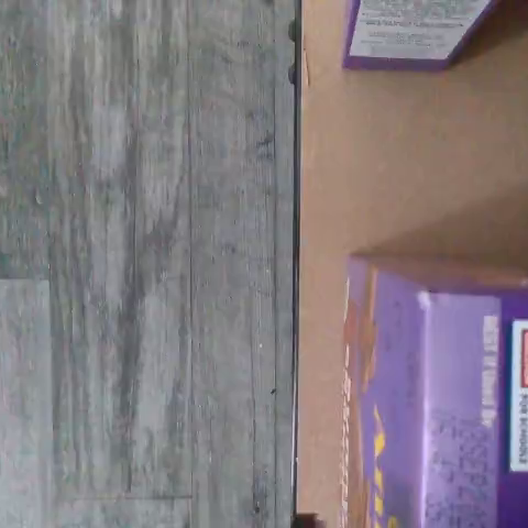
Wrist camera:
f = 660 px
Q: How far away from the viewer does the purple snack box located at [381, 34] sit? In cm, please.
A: approx. 25.1 cm
